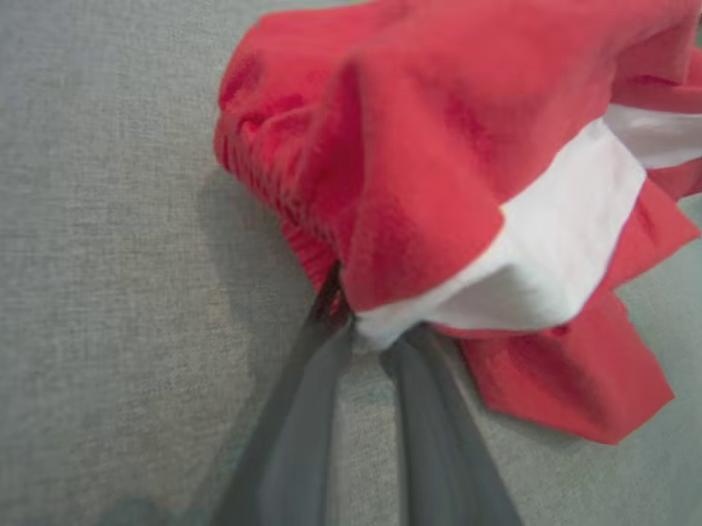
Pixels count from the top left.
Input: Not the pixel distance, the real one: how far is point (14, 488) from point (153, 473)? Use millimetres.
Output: The segment joining point (14, 488) and point (153, 473) has a length of 27 millimetres.
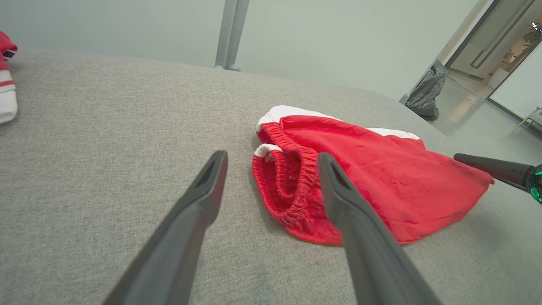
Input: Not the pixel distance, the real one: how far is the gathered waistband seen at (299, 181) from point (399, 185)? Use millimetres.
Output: The segment joining the gathered waistband seen at (299, 181) and point (399, 185) has a length of 132 millimetres.
